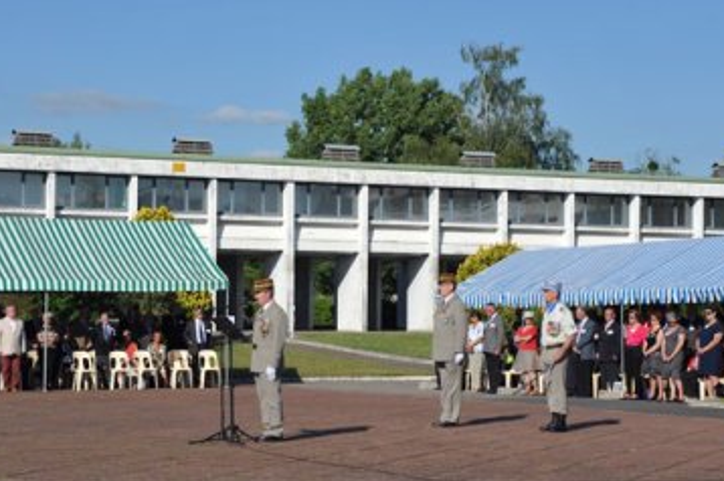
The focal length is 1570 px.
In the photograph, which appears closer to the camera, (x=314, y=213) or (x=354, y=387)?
(x=354, y=387)

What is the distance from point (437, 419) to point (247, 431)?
3.66 meters

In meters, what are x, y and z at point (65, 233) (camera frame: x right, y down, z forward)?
(-6.84, -0.16, 36.32)

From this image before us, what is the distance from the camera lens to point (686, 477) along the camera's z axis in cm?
1493

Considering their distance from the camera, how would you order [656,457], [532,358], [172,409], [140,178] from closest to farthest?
[656,457], [172,409], [532,358], [140,178]

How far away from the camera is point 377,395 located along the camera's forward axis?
3149 cm

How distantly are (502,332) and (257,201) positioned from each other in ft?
145

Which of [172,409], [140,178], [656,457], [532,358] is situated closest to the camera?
[656,457]

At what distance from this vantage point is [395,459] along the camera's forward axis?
16553 millimetres

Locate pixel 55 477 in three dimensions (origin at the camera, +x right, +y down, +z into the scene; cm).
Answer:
(-283, 219, 1450)

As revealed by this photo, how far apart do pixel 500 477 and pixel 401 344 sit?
149 feet

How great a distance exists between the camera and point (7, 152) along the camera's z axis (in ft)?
235

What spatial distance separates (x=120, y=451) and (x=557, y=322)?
6108mm

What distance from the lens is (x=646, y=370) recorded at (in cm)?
3031

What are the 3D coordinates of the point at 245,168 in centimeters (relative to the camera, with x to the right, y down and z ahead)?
(-561, -346, 7591)

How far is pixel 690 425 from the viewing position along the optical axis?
72.6 ft

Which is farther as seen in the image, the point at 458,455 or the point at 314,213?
the point at 314,213

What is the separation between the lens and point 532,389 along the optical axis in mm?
32426

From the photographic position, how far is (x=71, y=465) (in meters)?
15.7

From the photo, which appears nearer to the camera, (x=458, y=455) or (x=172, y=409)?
(x=458, y=455)

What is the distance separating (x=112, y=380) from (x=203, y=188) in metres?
41.4

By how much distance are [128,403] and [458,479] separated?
14.8 metres

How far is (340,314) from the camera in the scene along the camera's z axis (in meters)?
78.9
